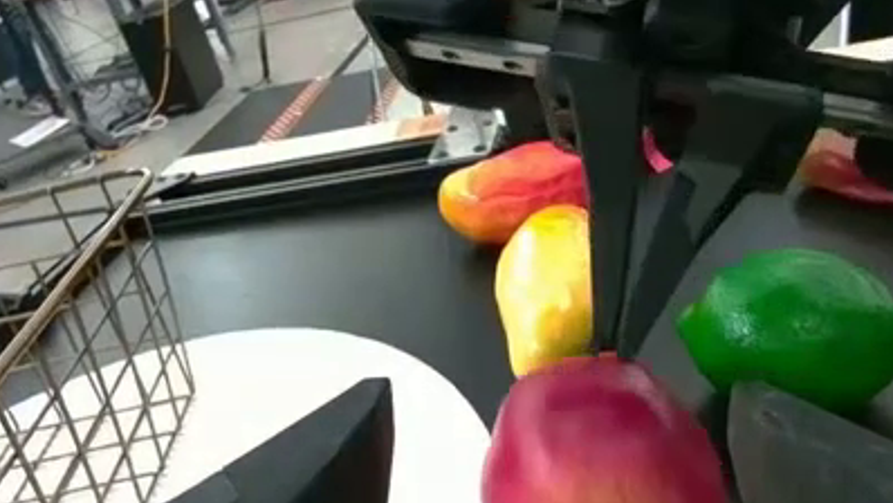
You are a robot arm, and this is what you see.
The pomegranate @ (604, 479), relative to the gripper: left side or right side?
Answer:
Right
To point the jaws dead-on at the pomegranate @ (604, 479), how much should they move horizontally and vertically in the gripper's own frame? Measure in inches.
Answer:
Right: 0.7in; down: 2.5in
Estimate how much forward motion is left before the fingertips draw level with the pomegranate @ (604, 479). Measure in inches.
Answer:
2.8in
